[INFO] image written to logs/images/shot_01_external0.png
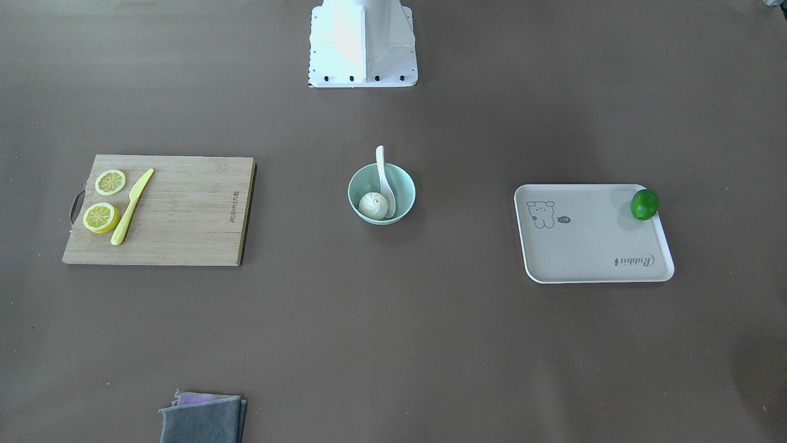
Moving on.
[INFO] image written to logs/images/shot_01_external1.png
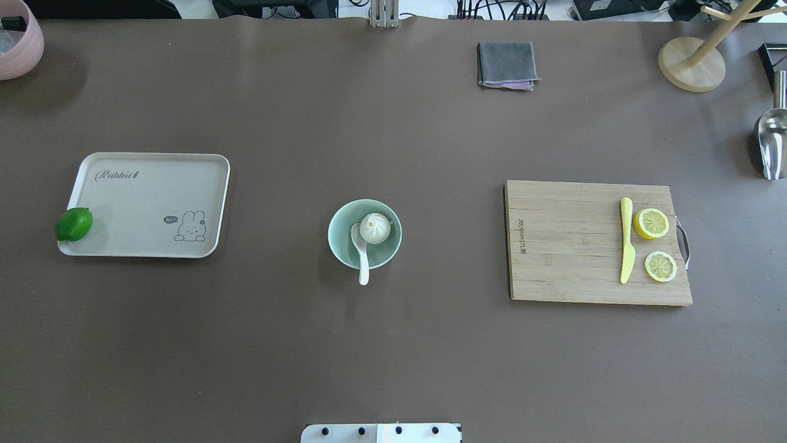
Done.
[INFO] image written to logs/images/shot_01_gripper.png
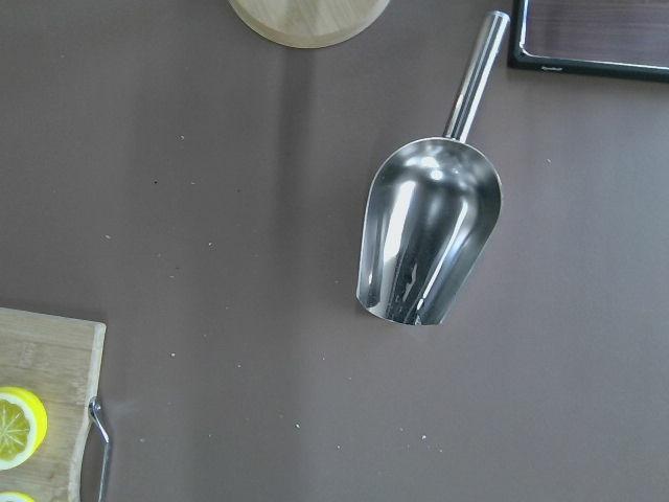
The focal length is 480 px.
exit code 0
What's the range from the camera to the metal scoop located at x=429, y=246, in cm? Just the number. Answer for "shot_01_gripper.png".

37.0

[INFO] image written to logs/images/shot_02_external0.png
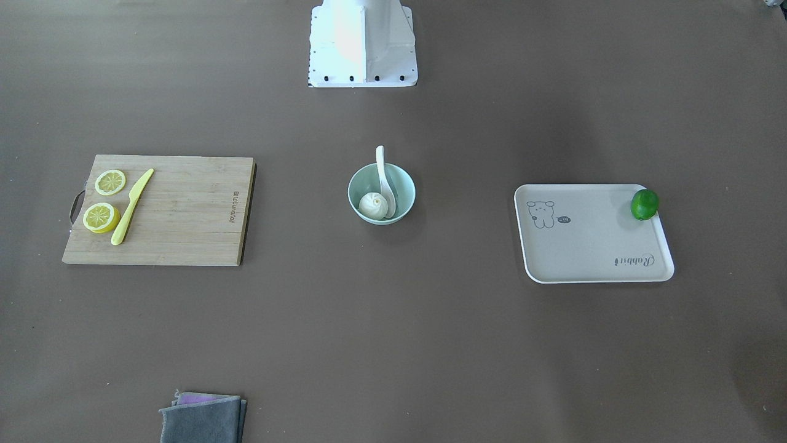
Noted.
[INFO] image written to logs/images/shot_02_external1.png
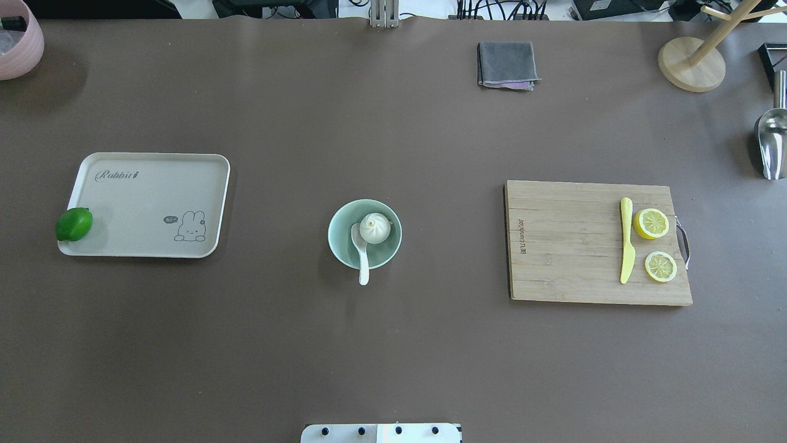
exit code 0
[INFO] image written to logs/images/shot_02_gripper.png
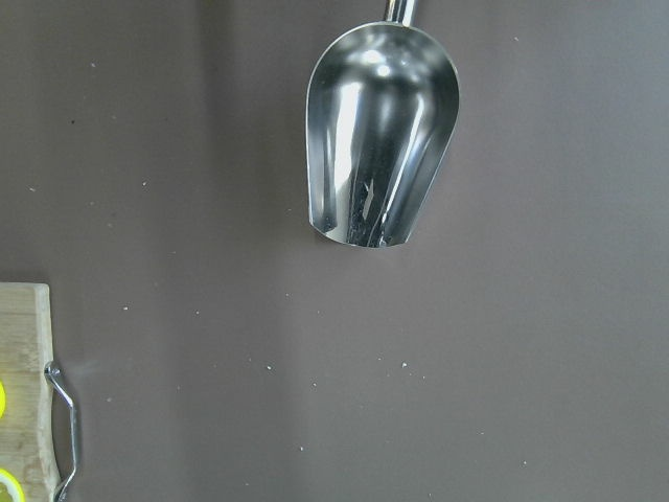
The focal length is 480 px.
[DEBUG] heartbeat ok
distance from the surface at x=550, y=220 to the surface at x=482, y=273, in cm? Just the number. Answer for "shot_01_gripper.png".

7.0

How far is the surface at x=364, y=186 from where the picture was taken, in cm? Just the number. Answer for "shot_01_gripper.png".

39.9

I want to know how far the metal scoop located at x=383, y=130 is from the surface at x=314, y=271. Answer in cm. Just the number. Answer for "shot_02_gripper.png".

11.4

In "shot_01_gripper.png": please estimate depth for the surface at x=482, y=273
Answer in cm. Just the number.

39.5

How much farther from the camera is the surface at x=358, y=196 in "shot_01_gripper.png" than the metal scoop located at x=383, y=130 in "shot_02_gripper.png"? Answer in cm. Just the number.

7.7

